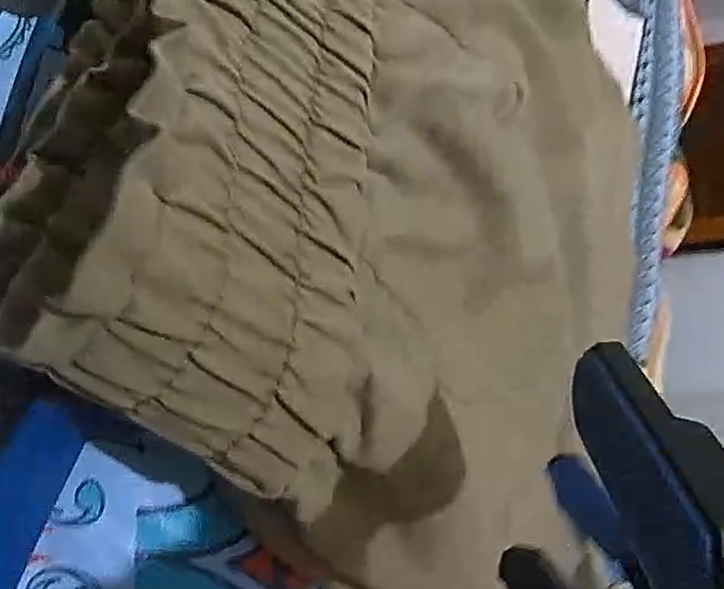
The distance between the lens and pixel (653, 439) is 86 mm.
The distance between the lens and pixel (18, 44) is 111 mm.
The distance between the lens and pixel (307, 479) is 119 mm.
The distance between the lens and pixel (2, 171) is 107 mm.
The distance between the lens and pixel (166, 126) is 96 mm.
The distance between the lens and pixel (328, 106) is 127 mm.
